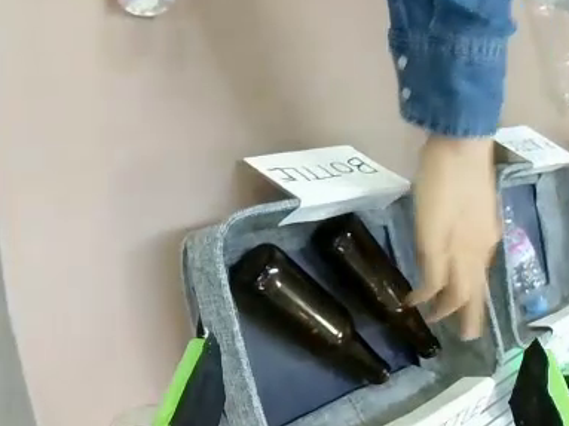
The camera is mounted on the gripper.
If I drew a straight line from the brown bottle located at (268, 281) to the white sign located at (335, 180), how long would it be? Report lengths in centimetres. My estimate is 10.8 centimetres.
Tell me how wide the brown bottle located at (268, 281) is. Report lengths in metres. Best guess: 0.050 metres.
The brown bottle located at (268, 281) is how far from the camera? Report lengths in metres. 0.434 metres.
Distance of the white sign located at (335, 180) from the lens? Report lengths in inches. Somewhere near 18.5 inches.
